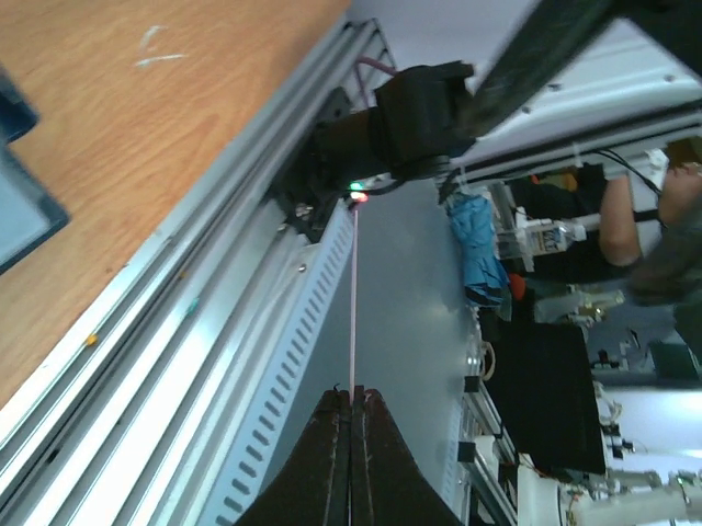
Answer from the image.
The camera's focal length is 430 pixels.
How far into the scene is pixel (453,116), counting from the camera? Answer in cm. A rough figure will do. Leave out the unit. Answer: 34
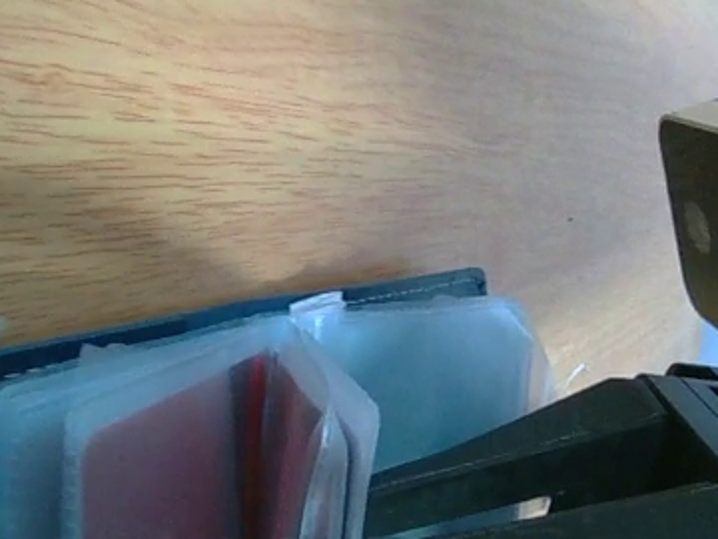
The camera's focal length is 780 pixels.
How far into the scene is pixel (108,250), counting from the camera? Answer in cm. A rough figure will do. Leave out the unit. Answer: 12
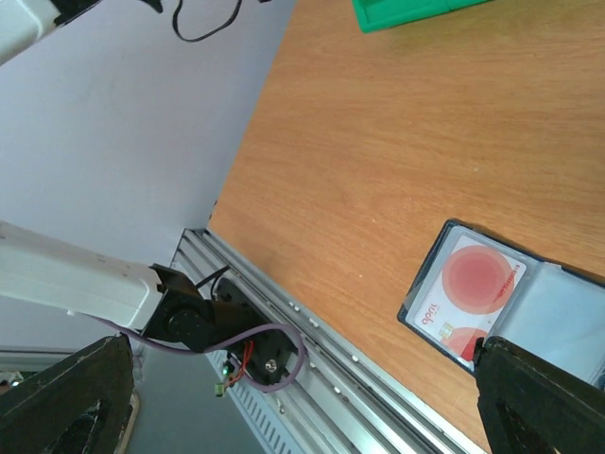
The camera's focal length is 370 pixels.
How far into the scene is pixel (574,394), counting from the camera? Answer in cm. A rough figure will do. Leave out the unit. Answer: 6
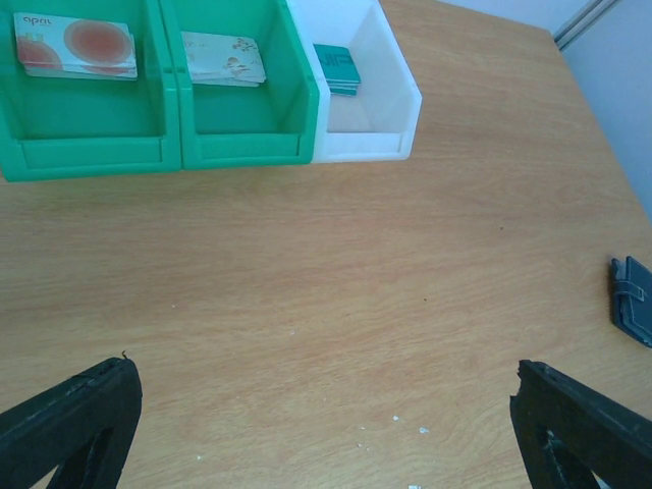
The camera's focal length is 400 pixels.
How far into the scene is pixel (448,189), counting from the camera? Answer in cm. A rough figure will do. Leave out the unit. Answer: 49
